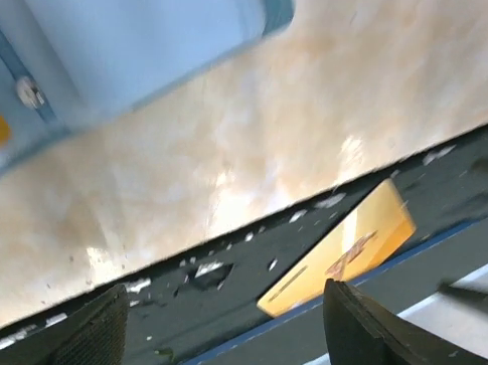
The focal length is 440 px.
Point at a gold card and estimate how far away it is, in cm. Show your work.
Position in the image: (377, 226)
Edge pixels: (292, 307), (402, 202)
Apparent span = √((402 - 292)² + (307 - 202)²) = 152 px
Physical span ≈ 7.7 cm
Distance from the camera = focal length · physical span / apparent span = 440 · 7.7 / 152 = 22.3 cm
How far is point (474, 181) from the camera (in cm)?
24.0
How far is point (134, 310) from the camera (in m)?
0.18
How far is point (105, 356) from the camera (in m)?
0.12
